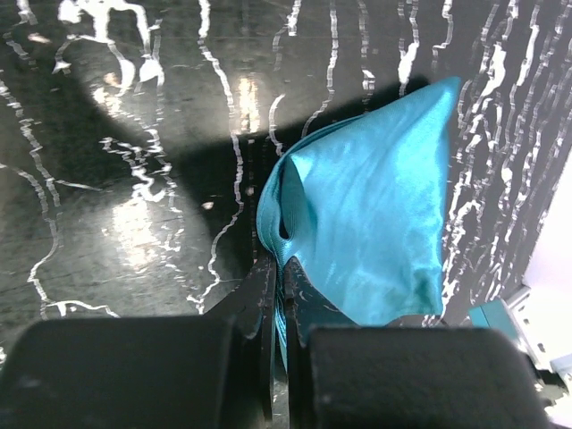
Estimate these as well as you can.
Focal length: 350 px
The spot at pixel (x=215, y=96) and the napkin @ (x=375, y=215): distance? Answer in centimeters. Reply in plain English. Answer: 12.5 centimetres or so.
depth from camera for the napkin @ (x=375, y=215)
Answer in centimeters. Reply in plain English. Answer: Looks like 23.1 centimetres.
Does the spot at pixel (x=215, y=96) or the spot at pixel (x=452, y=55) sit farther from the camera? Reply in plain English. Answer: I'd go with the spot at pixel (x=452, y=55).
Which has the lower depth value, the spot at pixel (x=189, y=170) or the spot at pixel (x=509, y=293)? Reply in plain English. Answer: The spot at pixel (x=189, y=170) is closer to the camera.
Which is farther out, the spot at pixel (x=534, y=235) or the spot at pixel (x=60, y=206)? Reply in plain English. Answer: I'd go with the spot at pixel (x=534, y=235).
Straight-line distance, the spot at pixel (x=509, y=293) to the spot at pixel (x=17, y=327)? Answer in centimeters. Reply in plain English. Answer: I get 65.9 centimetres.
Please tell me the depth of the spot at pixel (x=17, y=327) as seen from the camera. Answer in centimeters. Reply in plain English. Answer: That's 16.3 centimetres.
